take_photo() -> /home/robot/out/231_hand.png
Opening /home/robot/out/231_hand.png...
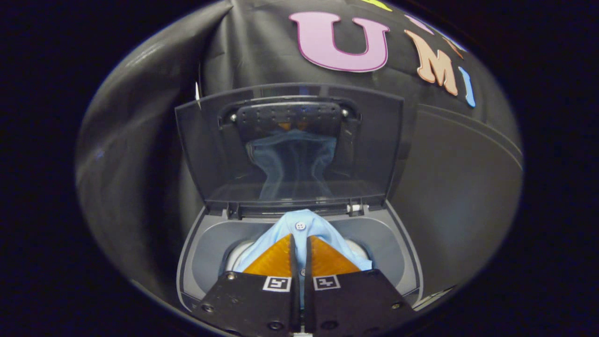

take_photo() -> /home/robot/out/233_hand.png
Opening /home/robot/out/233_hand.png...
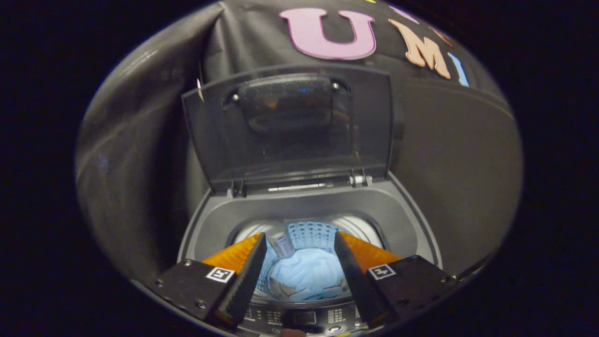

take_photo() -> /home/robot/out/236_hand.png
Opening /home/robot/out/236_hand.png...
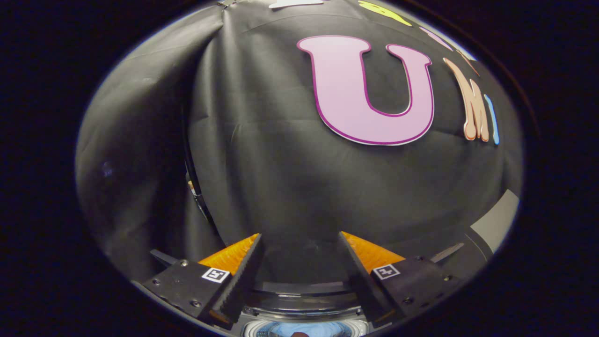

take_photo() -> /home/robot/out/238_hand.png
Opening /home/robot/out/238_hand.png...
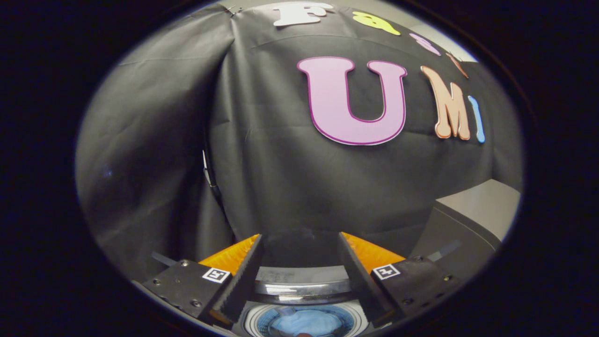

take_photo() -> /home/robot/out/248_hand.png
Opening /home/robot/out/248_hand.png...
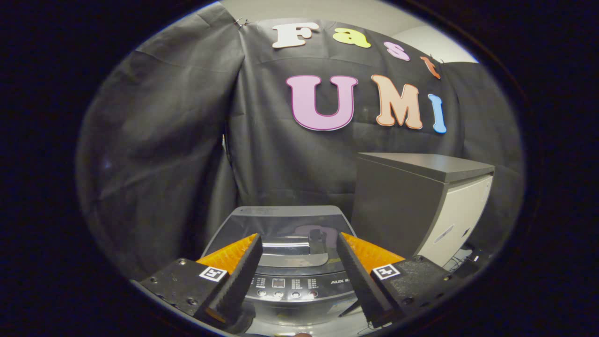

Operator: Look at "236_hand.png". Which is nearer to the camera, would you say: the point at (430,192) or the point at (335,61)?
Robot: The point at (335,61)
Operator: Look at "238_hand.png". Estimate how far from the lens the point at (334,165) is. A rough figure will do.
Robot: About 309 millimeters
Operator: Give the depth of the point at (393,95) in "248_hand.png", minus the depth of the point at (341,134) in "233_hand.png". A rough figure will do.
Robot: 208 millimeters
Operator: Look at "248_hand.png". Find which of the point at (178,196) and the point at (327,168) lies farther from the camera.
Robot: The point at (327,168)
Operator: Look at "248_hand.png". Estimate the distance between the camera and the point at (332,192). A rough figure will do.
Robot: About 536 millimeters
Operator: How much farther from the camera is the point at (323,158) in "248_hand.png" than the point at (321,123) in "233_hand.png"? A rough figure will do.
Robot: 288 millimeters
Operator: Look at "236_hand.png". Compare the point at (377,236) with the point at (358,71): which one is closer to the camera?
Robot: The point at (358,71)
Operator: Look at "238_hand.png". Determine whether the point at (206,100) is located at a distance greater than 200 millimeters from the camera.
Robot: Yes
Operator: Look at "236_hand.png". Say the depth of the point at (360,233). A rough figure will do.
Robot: About 353 millimeters
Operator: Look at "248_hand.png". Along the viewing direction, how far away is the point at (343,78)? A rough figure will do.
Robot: About 433 millimeters
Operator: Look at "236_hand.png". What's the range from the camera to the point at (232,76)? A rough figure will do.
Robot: About 231 millimeters
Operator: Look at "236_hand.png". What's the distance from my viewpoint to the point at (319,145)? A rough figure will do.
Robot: About 295 millimeters
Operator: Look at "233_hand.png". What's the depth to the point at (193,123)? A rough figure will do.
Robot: About 195 millimeters
